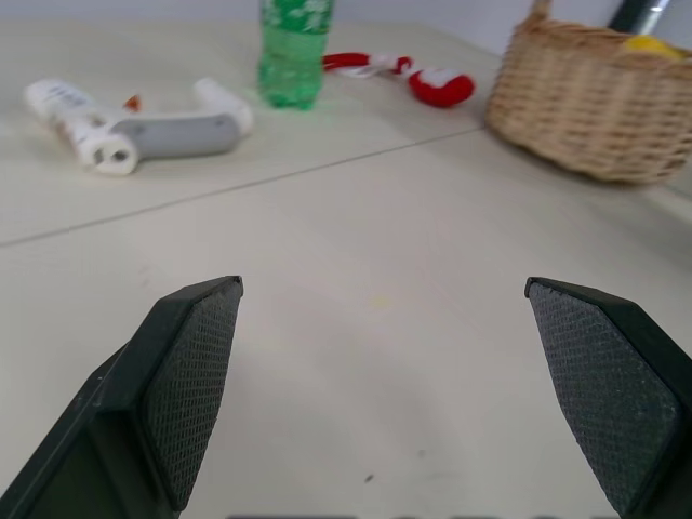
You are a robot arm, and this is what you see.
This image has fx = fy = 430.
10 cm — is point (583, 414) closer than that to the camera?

Yes

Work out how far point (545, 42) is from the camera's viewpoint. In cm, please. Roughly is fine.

Estimated at 37 cm.

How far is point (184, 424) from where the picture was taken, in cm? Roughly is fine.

The camera is 7 cm from point (184, 424).

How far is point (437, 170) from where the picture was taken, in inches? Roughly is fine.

About 14 in from the camera.

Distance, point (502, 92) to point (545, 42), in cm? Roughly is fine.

It comes to 6 cm.

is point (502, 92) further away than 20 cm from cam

Yes

